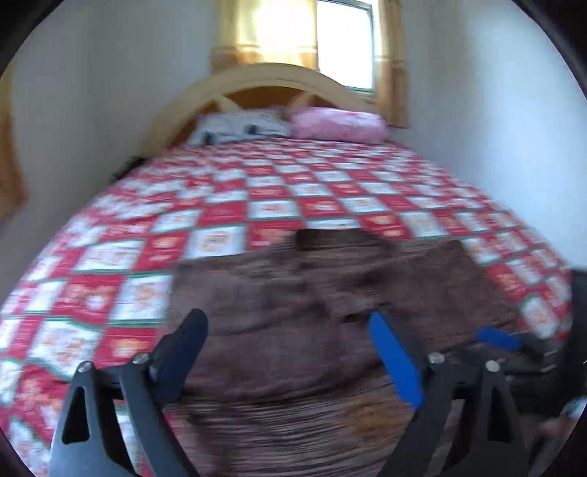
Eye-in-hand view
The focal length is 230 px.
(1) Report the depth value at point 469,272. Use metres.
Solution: 0.242 m
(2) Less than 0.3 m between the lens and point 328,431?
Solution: yes
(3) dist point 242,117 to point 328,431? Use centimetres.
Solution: 143.5 cm
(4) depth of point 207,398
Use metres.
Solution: 0.143 m
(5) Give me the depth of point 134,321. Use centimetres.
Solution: 21.1 cm
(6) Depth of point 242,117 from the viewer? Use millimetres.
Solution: 1169 mm
